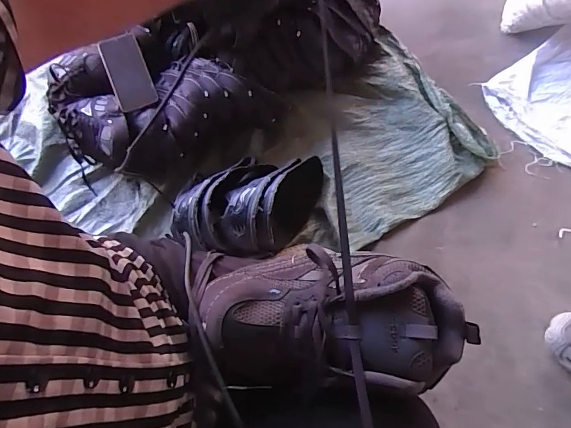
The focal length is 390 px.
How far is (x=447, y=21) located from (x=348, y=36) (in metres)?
0.382

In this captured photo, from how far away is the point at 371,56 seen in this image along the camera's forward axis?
3.223ft

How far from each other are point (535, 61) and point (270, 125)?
69.7 centimetres

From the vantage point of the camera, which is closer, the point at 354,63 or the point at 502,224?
the point at 502,224

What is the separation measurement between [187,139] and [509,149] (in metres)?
0.724

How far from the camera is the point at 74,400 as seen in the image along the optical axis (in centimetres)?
22.9

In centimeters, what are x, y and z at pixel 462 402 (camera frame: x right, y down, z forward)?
(32.1, 34.2, 71.6)

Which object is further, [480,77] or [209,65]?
[480,77]

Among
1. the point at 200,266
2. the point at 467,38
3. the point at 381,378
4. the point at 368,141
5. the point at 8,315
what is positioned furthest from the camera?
the point at 467,38

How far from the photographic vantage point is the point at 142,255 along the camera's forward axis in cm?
42.2

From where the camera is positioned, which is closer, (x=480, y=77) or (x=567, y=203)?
(x=567, y=203)

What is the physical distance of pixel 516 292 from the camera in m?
0.778

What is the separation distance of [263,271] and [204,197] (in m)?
0.377

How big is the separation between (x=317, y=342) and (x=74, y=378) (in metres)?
0.189

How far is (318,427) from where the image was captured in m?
0.354

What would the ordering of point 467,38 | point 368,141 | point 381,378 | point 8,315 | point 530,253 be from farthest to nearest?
point 467,38
point 368,141
point 530,253
point 381,378
point 8,315

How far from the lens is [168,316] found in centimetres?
37.7

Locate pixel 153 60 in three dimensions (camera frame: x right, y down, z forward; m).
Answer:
(-0.279, -0.324, 0.832)

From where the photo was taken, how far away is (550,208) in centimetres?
84.7

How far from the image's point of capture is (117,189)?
0.909 m

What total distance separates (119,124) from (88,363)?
2.093 feet

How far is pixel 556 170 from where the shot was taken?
34.54 inches

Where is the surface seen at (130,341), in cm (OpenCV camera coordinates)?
(-11.5, 9.5, 29.4)
